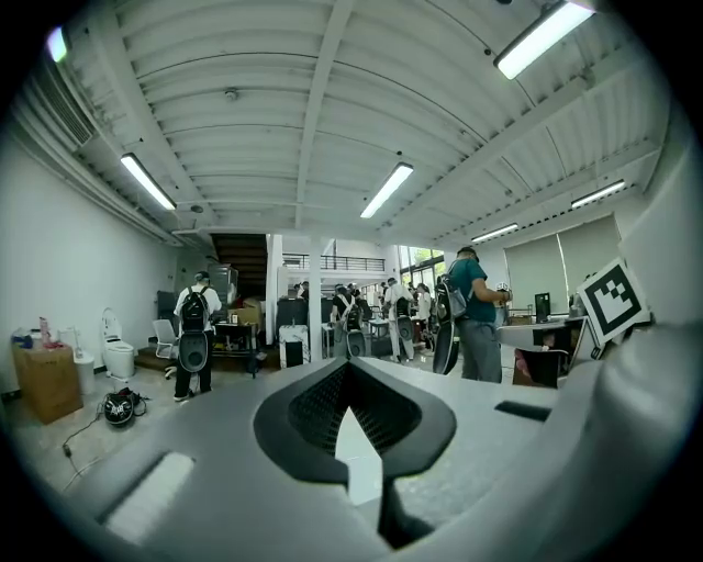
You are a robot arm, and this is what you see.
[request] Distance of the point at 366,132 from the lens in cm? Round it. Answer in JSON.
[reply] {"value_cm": 119}
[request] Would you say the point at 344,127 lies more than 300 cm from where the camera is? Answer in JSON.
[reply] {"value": false}
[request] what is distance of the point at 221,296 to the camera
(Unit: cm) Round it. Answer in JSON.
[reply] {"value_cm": 269}
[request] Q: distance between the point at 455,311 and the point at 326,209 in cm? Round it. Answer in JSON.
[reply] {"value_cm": 221}
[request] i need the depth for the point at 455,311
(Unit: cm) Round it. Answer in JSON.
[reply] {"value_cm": 116}
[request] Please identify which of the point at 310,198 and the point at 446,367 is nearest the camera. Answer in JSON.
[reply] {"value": "point at 446,367"}
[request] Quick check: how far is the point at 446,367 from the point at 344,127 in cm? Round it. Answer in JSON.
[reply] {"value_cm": 215}
